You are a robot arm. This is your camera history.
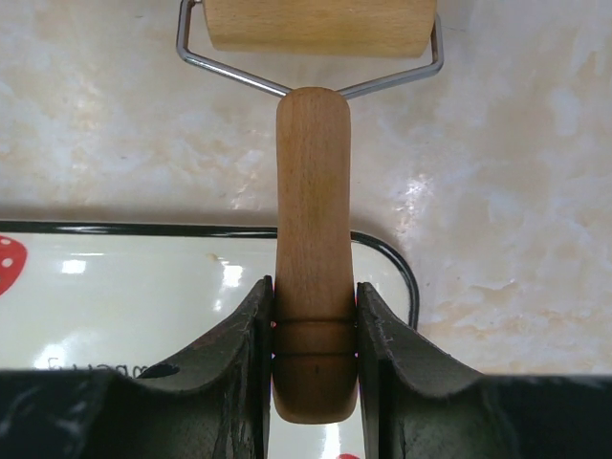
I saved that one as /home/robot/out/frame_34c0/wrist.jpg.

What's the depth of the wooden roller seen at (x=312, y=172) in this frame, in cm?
12.7 cm
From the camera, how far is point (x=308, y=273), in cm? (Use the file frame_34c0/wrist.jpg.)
12.8 cm
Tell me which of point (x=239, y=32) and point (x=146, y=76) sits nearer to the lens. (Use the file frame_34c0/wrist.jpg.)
point (x=239, y=32)
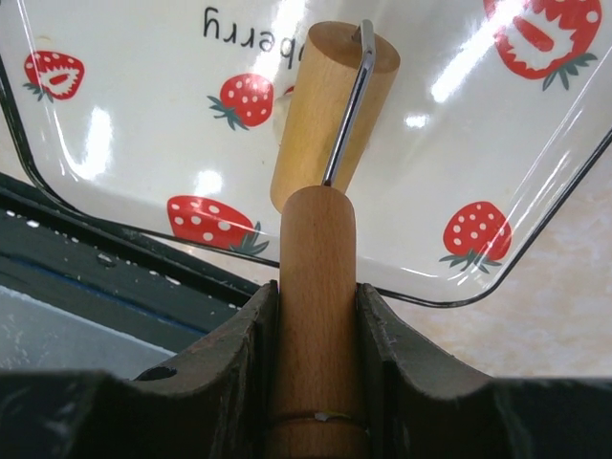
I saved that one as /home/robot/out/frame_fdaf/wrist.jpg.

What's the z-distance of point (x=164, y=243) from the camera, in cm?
35.8 cm
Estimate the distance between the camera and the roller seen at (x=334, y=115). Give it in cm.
16.7 cm
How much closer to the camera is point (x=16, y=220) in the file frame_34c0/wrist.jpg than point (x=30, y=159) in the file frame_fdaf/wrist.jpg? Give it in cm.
7.0 cm
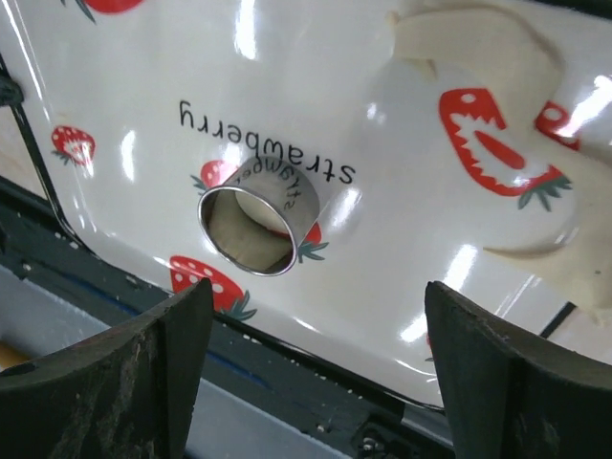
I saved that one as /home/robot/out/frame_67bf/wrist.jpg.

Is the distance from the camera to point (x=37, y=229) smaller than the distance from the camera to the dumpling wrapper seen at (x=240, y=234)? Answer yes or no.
no
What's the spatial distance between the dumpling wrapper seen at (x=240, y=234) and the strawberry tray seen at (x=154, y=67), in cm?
10.3 cm
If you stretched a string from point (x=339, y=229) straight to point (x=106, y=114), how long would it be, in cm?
16.3 cm
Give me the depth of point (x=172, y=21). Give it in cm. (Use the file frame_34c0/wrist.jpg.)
20.9 cm
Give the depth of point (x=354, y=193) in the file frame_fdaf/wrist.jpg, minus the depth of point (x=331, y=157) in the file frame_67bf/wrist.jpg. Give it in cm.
7.2 cm
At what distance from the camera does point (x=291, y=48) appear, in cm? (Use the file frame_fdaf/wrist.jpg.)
22.7 cm
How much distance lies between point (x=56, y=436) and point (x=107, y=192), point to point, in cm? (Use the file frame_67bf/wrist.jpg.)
28.2 cm
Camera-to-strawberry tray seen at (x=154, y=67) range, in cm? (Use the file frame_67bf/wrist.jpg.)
22.8 cm
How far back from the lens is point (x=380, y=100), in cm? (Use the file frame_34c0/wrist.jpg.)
21.4 cm
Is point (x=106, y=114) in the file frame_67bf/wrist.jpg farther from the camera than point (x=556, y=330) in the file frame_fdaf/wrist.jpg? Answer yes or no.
no
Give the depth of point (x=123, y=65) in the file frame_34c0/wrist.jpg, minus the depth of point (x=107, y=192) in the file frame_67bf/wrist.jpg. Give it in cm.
-9.9 cm
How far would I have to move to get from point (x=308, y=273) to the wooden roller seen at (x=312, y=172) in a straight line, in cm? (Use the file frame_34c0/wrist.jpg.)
3.1 cm
